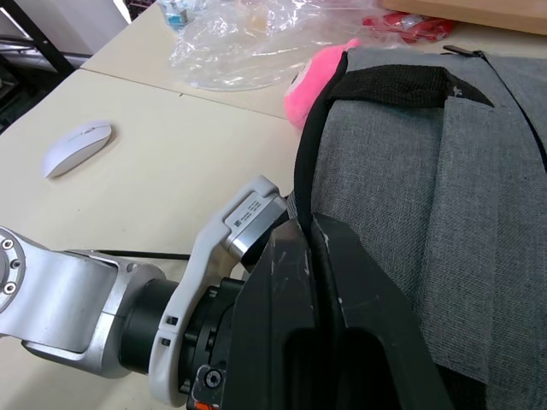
[request] I'm trying to figure out if the spot at pixel (x=162, y=386) or the spot at pixel (x=173, y=154) is closer to the camera. Which?
[reply] The spot at pixel (x=162, y=386), I think.
[request] Does the gap between the lens and the spot at pixel (x=342, y=208) exceed 250mm?
[reply] no
[request] Along the viewing direction, how far away is the spot at pixel (x=50, y=325)? Report lengths in mm.
[reply] 154mm from the camera.
[request] I need to know: is the spot at pixel (x=512, y=24) nearer the camera than the spot at pixel (x=520, y=102) is?
[reply] no
[request] What's the spatial distance between the spot at pixel (x=520, y=102) and the spot at pixel (x=173, y=154)? Report lengths in mm.
[reply] 337mm or so.
